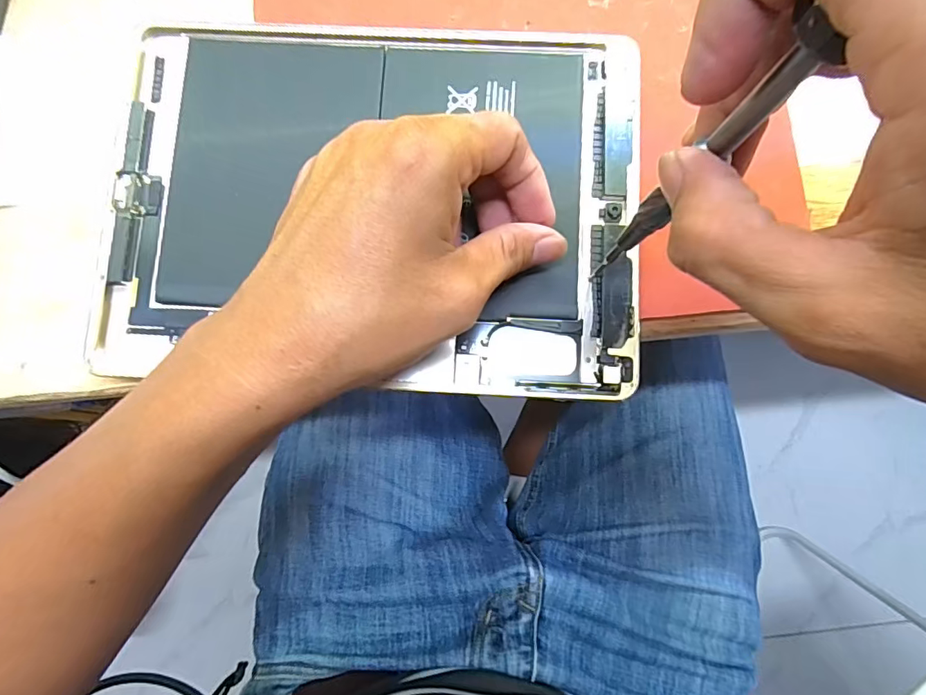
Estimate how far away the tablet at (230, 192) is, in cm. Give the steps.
Edges: (109, 189), (639, 203)
True size ≈ 23.9 cm
Size in the image = √((639 − 109)² + (203 − 189)²) = 530 px
Focal length ≈ 490 px
Depth = focal length × true size ÷ size in the image = 490 × 23.9 ÷ 530 = 22.1 cm
